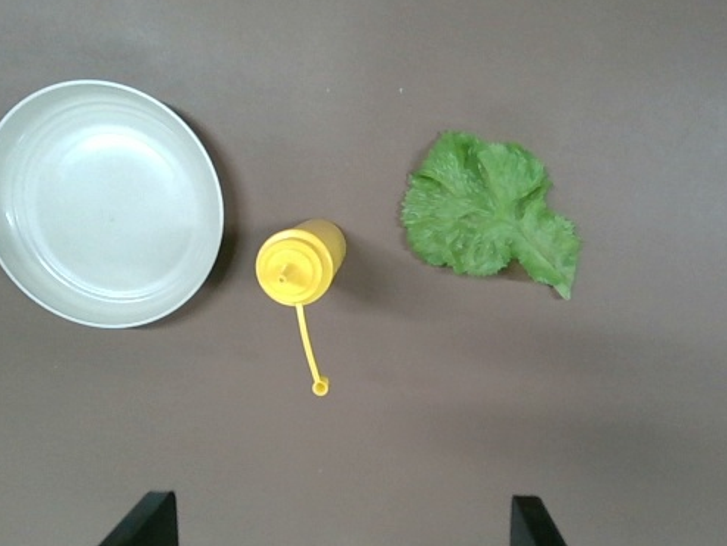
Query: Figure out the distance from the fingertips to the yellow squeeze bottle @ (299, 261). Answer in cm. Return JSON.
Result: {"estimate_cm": 19.6}
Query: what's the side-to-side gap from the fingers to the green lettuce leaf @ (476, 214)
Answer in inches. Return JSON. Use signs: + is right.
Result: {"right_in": 3.4}
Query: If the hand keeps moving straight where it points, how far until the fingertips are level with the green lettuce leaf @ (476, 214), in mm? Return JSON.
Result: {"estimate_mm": 315}
